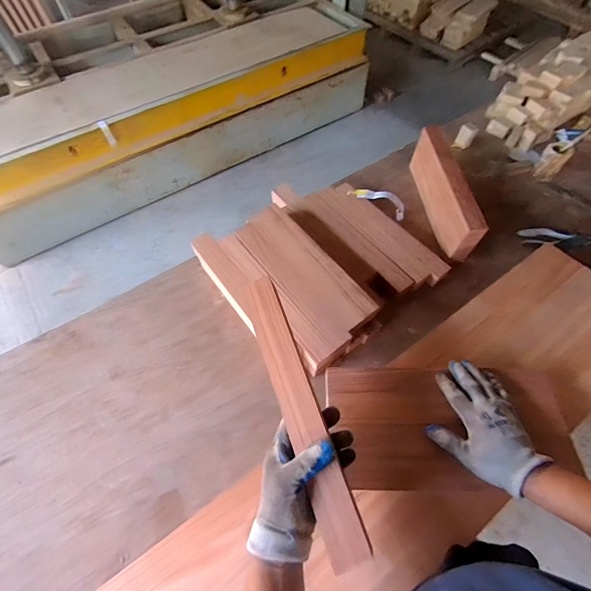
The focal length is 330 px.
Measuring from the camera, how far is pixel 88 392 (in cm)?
68.1

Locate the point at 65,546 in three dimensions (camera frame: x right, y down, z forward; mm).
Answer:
(-394, 431, 558)

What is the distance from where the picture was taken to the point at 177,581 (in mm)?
477

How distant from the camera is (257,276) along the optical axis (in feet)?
2.361

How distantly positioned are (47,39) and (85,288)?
58.42 inches

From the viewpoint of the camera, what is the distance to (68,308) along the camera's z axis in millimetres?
1591

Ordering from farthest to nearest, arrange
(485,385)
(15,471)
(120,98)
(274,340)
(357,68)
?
(357,68) → (120,98) → (15,471) → (485,385) → (274,340)

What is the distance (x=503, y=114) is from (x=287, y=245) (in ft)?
2.760

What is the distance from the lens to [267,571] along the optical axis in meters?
0.354

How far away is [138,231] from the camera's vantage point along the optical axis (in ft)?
5.979

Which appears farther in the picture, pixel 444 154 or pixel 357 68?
pixel 357 68

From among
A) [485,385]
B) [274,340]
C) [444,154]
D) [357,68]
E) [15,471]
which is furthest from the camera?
[357,68]

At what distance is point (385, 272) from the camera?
79.4 cm

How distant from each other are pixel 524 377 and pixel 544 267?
1.120 feet

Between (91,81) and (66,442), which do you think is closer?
(66,442)

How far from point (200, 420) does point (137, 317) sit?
0.934ft

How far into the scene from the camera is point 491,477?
1.515 feet

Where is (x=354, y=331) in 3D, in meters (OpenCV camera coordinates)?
(0.121, 0.074, 0.669)

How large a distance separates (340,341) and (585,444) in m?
1.256

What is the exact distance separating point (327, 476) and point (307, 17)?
2.038m

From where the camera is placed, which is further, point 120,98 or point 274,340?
point 120,98

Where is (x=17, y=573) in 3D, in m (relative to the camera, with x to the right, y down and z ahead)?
(-0.458, 0.459, 0.537)

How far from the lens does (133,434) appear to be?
2.108 ft
